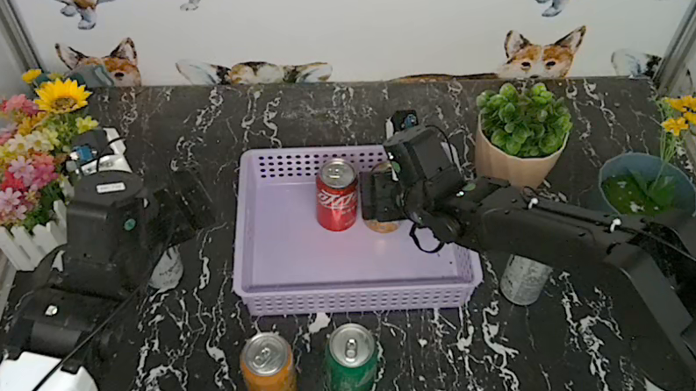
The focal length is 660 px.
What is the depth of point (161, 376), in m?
0.893
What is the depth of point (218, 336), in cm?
92.7
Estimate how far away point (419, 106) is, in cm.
122.0
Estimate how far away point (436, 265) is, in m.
0.995
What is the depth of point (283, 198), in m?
1.082
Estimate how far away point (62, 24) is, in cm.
115.4
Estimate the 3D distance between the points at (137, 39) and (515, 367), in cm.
84.3
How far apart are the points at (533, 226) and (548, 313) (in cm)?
37.9
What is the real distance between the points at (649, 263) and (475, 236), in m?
0.205
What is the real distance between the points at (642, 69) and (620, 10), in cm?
17.6
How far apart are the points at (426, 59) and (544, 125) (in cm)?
32.4
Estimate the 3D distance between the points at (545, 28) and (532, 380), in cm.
62.7
